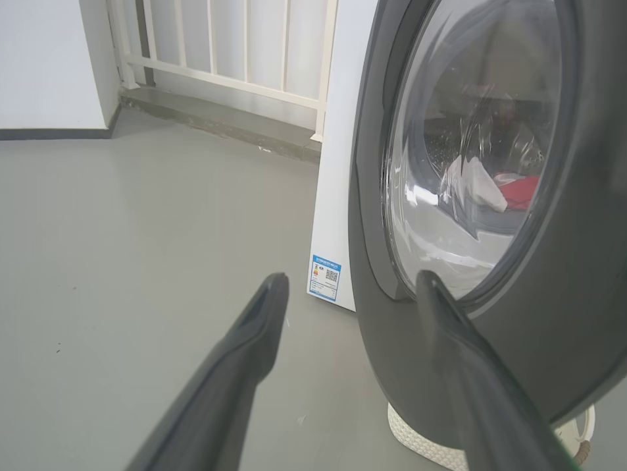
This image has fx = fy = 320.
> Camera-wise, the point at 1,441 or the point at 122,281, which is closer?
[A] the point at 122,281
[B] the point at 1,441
B
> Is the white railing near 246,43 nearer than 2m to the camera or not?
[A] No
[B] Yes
B
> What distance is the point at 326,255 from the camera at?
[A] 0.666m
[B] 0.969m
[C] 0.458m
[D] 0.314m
A
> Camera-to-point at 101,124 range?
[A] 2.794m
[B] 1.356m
B
